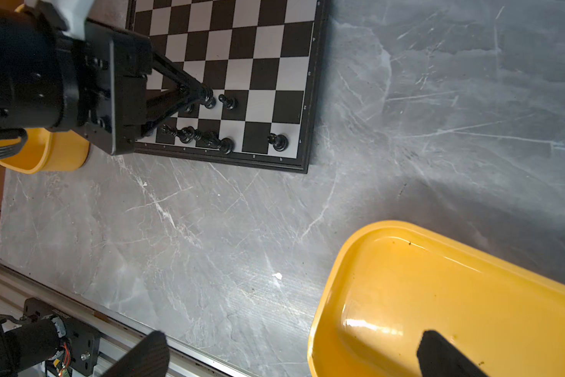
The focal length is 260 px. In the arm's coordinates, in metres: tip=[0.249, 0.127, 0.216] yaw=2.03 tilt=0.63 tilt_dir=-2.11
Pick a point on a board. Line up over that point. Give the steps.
Board: at (238, 26)
Where the gripper would land: (353, 259)
Offset right in the picture ≈ -0.138 m
Offset up in the picture ≈ 0.259 m
Picture right, in the arm's axes = (cos(yaw), sin(yaw)) = (cos(2.03), sin(2.03)) = (-0.443, 0.896)
Picture up, in the arm's axes = (-sin(yaw), cos(yaw)) = (-0.896, -0.443)
Move = offset right × picture right + offset up × picture up = -0.138 × (-0.443, 0.896) + 0.259 × (-0.896, -0.443) = (-0.171, -0.238) m
New position = tip + move = (0.249, 0.127) + (-0.171, -0.238) = (0.078, -0.111) m
Length of the move = √((-0.171)² + (-0.238)²) = 0.293 m
Lined up before the move (within 0.02 m)? 0.293 ≥ 0.02, so no
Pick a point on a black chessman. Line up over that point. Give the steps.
Black chessman: at (279, 141)
Where the gripper would land: (353, 259)
Offset right in the picture ≈ -0.078 m
Offset up in the picture ≈ 0.115 m
Picture right, in the arm's axes = (cos(yaw), sin(yaw)) = (cos(2.03), sin(2.03)) = (-0.443, 0.896)
Picture up, in the arm's axes = (-sin(yaw), cos(yaw)) = (-0.896, -0.443)
Move = offset right × picture right + offset up × picture up = -0.078 × (-0.443, 0.896) + 0.115 × (-0.896, -0.443) = (-0.068, -0.121) m
New position = tip + move = (0.249, 0.127) + (-0.068, -0.121) = (0.181, 0.006) m
Length of the move = √((-0.068)² + (-0.121)²) = 0.139 m
Lined up before the move (within 0.02 m)? 0.139 ≥ 0.02, so no
